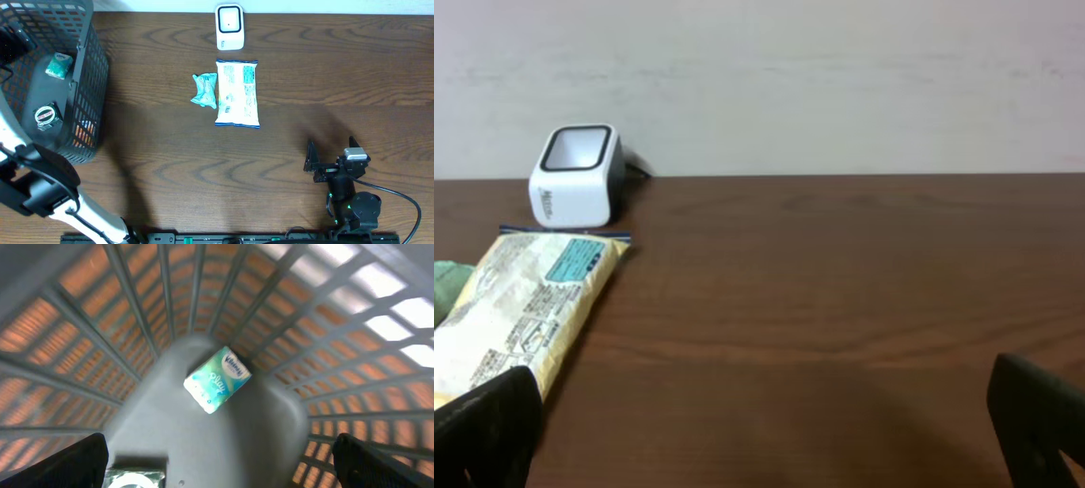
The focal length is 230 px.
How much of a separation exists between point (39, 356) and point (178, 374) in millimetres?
202

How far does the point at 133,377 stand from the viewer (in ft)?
0.838

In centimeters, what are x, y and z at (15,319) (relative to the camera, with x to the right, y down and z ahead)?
(-7.9, -1.8, 9.0)

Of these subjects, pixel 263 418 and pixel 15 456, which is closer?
pixel 15 456

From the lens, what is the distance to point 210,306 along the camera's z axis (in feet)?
0.844

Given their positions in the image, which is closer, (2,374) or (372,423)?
(2,374)

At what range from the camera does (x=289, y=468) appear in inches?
12.00

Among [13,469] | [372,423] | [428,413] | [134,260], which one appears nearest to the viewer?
[134,260]

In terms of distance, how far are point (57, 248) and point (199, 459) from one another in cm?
26.6

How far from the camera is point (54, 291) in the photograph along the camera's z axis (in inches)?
3.82

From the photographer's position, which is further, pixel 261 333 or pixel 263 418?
pixel 263 418

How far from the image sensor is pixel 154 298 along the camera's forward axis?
0.182 meters

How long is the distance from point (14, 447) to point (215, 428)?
0.206 metres

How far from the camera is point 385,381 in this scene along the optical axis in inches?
8.00

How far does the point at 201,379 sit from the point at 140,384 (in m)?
0.076

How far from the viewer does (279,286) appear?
189 millimetres

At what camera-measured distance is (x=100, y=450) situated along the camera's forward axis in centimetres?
9.2

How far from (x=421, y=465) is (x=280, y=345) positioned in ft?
0.517

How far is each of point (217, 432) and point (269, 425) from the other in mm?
76

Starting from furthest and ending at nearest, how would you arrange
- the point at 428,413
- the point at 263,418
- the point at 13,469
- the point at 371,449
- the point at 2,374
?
the point at 263,418
the point at 428,413
the point at 13,469
the point at 2,374
the point at 371,449

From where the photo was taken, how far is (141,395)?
0.293 meters

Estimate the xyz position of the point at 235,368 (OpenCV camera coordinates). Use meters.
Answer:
(0.024, 0.004, 0.300)

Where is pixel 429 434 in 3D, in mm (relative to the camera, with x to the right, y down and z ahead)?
(177, 57, 189)
